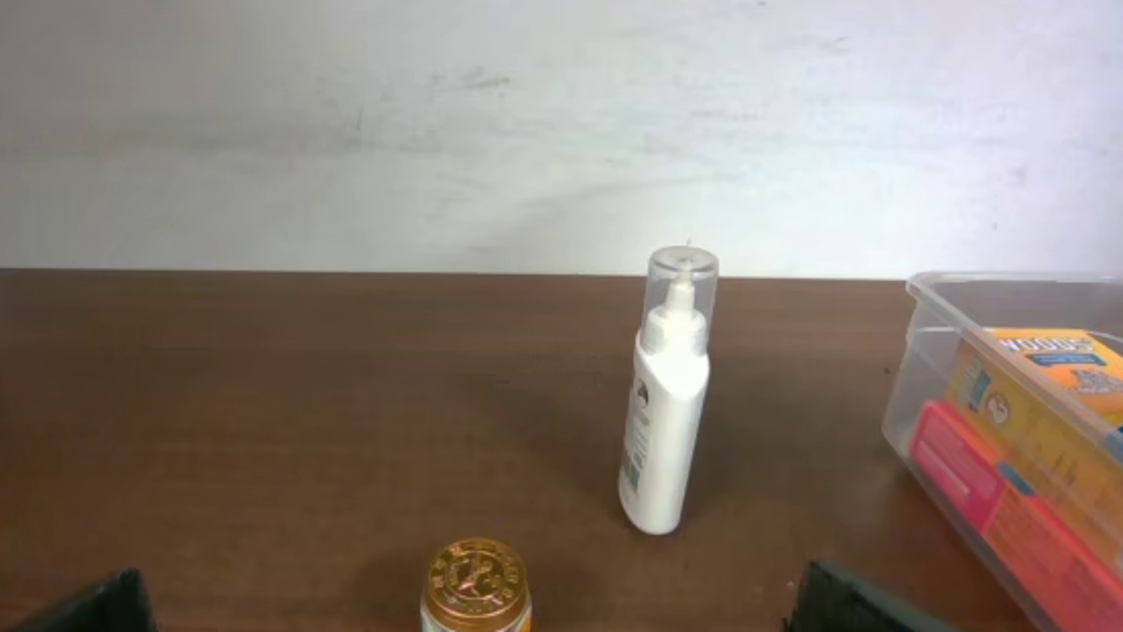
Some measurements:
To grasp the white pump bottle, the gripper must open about 1.3 inches.
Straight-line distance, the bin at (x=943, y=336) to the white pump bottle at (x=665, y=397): 7.2 inches.
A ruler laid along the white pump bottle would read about 5.7 inches.
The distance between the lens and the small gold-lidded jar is 9.7 inches.
